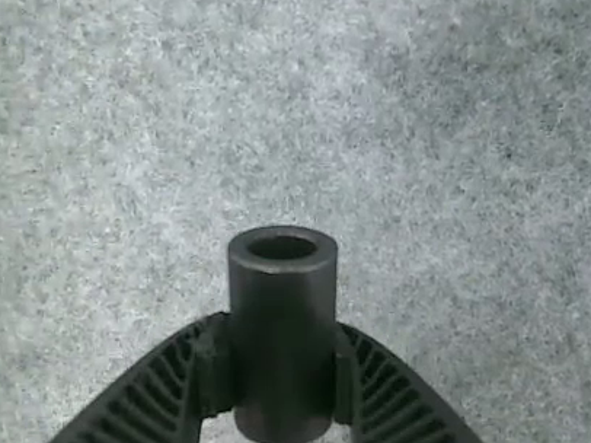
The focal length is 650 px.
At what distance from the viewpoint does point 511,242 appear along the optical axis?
22.4cm

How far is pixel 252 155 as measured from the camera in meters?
0.234

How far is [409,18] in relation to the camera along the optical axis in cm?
22.5

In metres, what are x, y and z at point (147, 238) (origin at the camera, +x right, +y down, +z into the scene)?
(-0.054, 0.006, 0.241)

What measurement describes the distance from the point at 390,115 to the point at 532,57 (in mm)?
51

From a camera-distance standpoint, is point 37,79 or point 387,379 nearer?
point 387,379

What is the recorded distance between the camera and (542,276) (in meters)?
0.223

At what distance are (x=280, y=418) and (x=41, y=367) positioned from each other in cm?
15.6

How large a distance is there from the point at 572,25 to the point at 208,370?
174 millimetres

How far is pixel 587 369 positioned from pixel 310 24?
15.3 cm

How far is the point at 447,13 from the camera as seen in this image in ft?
0.732

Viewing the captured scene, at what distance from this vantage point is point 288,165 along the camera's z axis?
0.764 ft

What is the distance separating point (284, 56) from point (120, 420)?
0.523 feet

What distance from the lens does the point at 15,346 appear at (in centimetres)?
24.9

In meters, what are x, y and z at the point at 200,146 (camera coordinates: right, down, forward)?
(-0.034, -0.027, 0.237)

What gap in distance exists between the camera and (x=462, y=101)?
0.224 metres

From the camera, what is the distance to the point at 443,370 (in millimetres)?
229

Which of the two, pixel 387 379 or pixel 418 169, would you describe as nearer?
pixel 387 379

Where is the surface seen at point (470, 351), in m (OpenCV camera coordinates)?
(0.061, 0.046, 0.227)

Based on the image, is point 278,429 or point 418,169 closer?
point 278,429

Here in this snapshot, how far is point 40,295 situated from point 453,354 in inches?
6.00
